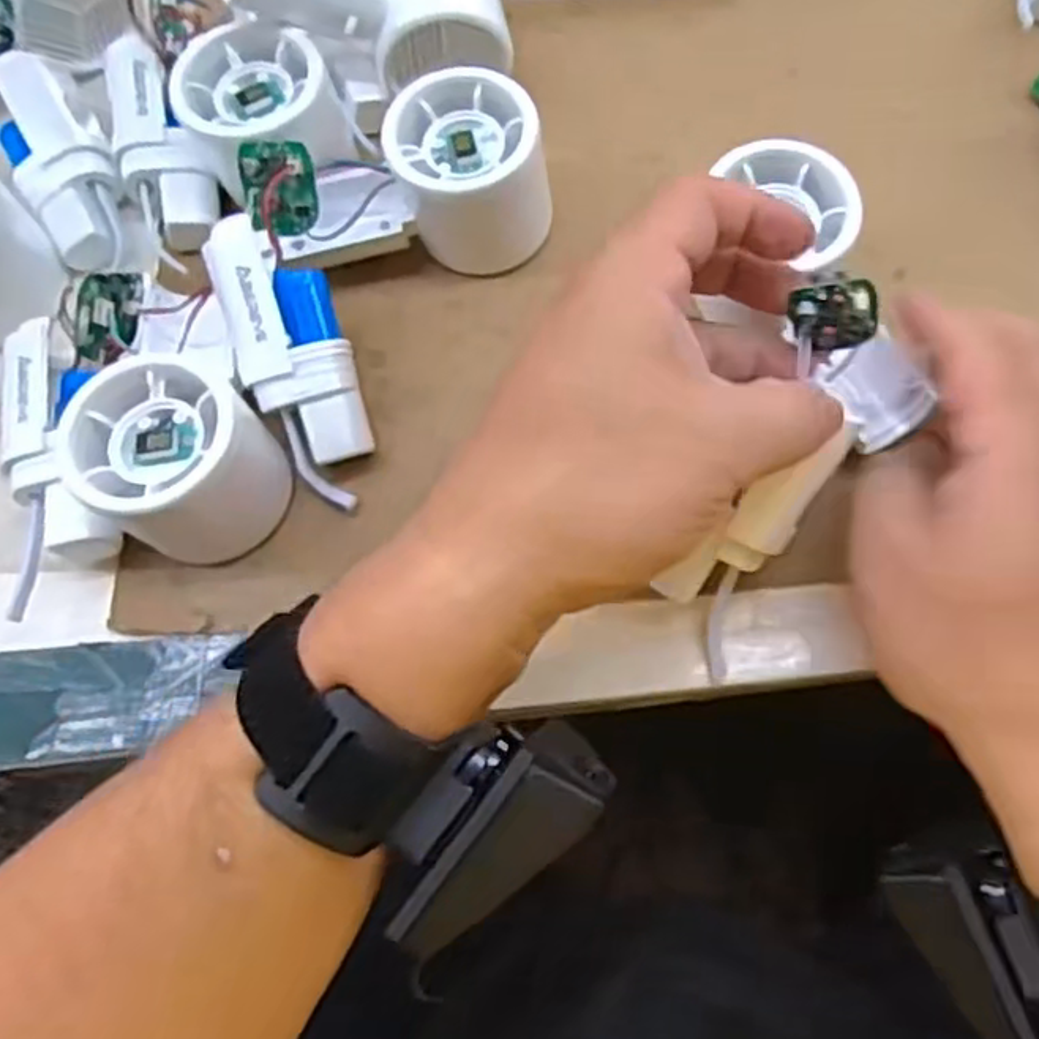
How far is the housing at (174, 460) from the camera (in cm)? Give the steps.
Edge pixels: (56, 463), (290, 463)
Actual span ~ 8.2 cm
Span in the image = 290 - 56 = 234 px
Focal length ~ 960 px
Distance from the camera = focal length * actual span / span in the image = 960 * 8.2 / 234 = 33.6 cm
